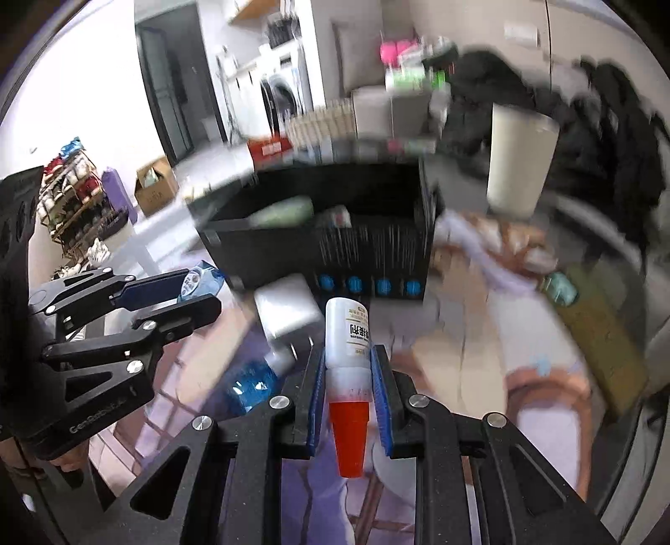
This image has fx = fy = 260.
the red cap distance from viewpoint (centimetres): 10.2
